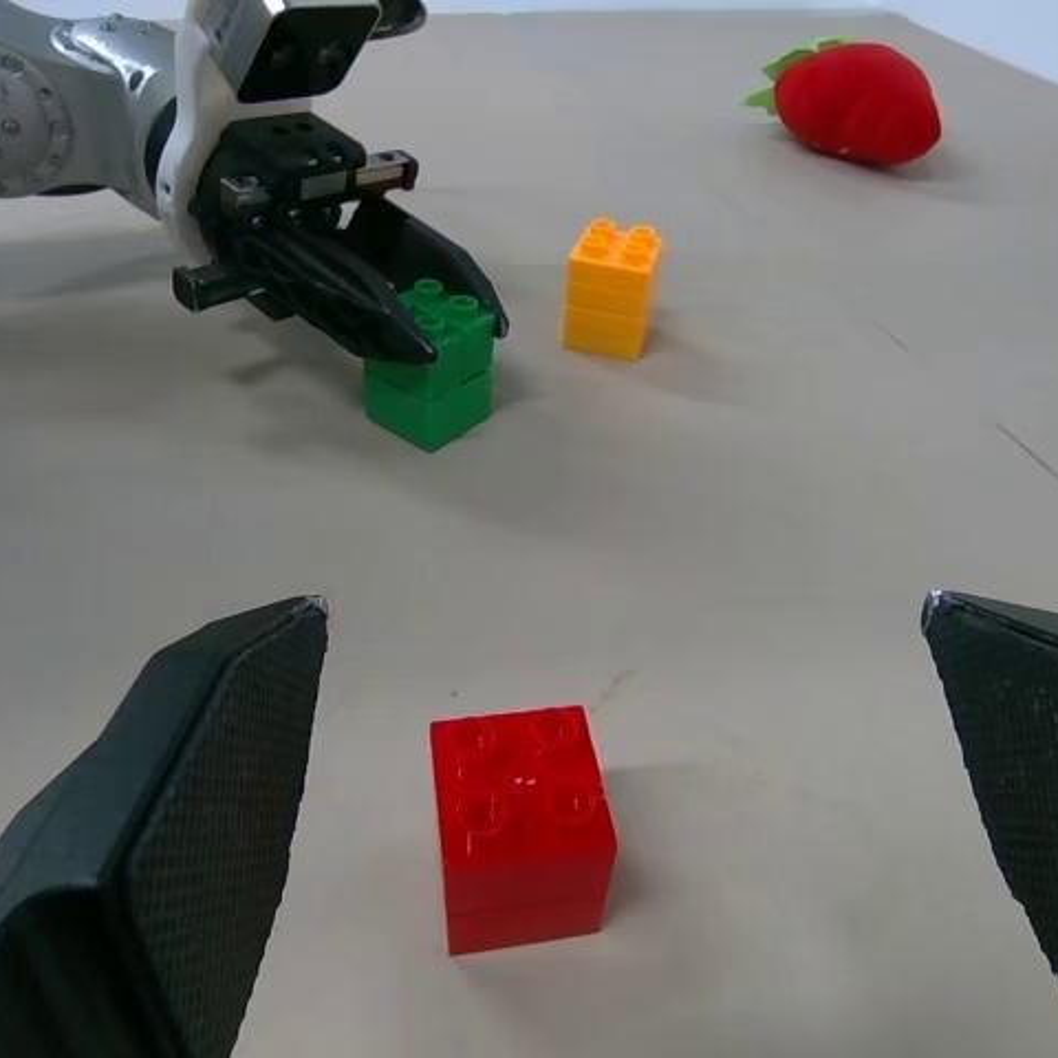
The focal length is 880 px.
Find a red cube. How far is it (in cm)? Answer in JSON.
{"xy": [523, 827], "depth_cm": 14.8}
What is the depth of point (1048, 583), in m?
0.252
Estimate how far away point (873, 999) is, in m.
0.161
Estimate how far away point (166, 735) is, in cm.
6.6
